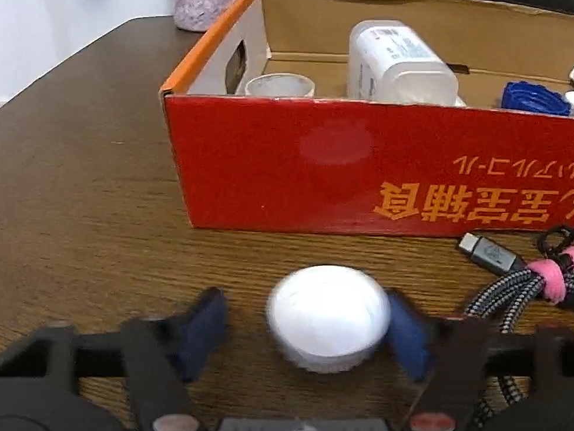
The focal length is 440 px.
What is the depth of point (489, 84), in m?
0.349
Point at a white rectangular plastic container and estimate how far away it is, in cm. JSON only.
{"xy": [397, 65], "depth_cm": 20.7}
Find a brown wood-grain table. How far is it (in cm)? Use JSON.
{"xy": [44, 209], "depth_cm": 21.7}
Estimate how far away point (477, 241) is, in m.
0.187
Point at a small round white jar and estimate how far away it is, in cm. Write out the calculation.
Pixel: (329, 318)
Opposite edges: (267, 321), (389, 309)
Span in the image = √((389 - 267)² + (321 - 309)²) = 123 px
Physical span ≈ 3.9 cm
Depth = focal length · physical span / span in the image = 440 · 3.9 / 123 = 14.0 cm
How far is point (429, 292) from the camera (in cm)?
17.5
